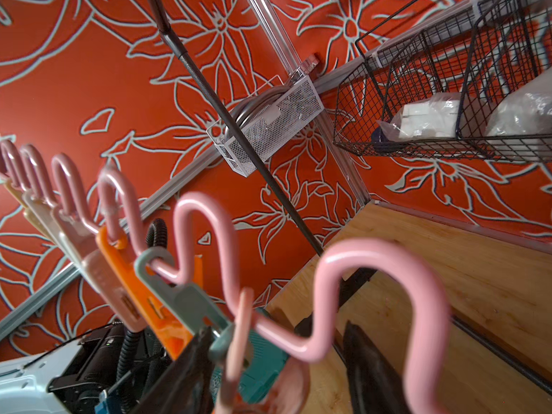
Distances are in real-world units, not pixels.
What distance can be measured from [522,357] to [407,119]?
1.162ft

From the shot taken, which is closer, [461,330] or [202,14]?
[461,330]

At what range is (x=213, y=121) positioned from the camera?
63.3 centimetres

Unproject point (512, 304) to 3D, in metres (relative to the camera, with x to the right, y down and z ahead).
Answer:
(0.380, 0.146, 0.382)

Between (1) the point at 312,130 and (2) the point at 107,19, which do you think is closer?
(2) the point at 107,19

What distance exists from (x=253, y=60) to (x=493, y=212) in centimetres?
64.8

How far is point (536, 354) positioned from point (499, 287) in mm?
102

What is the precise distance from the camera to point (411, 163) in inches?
22.83

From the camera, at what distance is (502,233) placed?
0.477 m

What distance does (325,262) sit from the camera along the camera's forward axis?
0.208ft

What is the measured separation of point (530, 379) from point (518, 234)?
26.1cm

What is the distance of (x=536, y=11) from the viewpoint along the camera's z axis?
10.47 inches

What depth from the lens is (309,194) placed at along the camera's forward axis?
786 millimetres

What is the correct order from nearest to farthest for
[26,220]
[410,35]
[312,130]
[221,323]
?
[221,323]
[410,35]
[26,220]
[312,130]

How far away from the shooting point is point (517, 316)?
0.368 metres

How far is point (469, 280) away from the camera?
0.443 m

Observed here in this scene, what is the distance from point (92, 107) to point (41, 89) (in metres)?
0.090

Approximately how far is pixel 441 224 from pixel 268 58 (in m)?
0.598

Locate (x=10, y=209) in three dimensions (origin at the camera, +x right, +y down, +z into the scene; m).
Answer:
(-0.579, 0.006, 0.525)

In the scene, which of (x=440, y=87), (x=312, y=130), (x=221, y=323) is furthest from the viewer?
(x=312, y=130)

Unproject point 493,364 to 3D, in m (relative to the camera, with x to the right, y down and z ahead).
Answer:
(0.315, 0.212, 0.346)

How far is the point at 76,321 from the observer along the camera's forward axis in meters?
0.615

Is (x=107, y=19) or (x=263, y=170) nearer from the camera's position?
(x=263, y=170)
